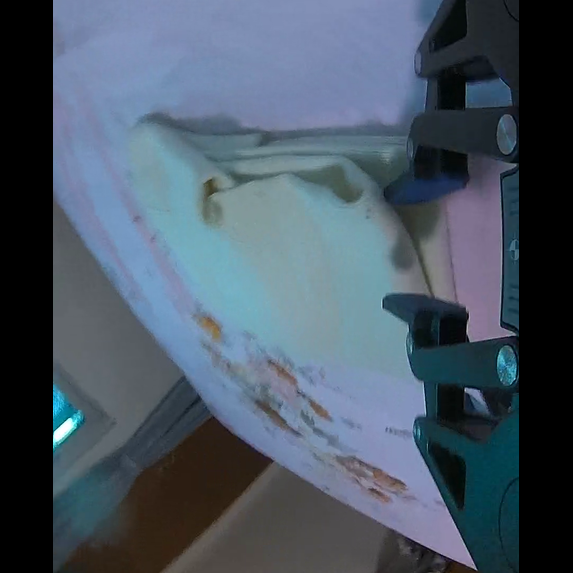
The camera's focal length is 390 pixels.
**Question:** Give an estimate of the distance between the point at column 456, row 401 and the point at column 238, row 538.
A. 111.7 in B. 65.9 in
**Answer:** A. 111.7 in

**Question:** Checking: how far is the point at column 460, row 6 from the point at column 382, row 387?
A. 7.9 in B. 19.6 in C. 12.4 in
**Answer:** C. 12.4 in

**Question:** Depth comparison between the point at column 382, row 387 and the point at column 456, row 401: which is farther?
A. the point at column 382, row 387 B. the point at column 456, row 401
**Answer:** A. the point at column 382, row 387

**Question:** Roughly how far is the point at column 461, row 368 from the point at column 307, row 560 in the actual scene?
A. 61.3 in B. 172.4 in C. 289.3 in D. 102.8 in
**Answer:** D. 102.8 in

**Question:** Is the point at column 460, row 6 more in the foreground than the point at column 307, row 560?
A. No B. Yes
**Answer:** B. Yes

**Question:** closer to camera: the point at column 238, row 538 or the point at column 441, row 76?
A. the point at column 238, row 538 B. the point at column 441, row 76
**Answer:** B. the point at column 441, row 76

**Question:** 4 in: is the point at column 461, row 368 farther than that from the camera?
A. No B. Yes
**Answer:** A. No

